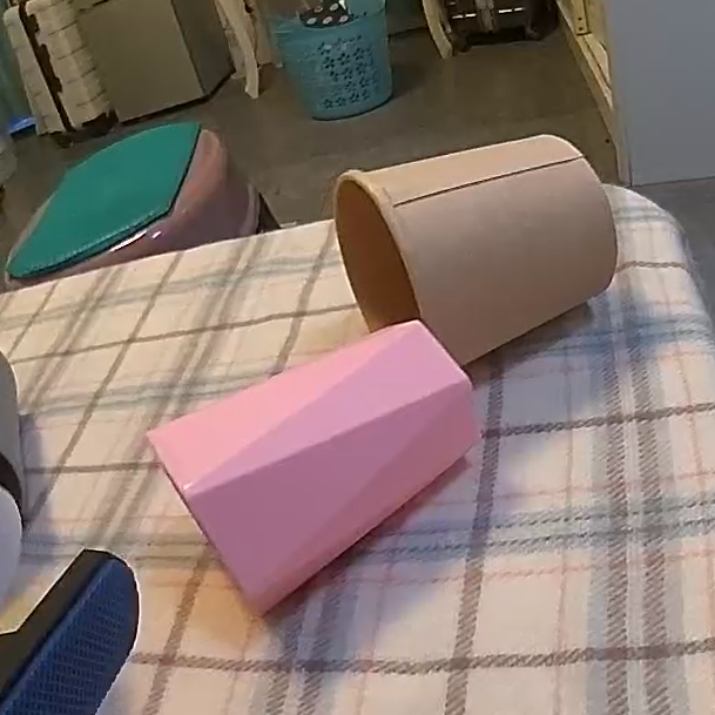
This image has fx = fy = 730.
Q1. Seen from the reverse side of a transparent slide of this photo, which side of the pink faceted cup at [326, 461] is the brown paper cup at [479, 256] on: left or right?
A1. left

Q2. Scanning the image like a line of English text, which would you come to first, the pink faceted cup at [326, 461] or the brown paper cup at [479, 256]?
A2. the pink faceted cup

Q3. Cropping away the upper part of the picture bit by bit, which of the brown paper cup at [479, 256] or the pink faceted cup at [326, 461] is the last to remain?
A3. the pink faceted cup

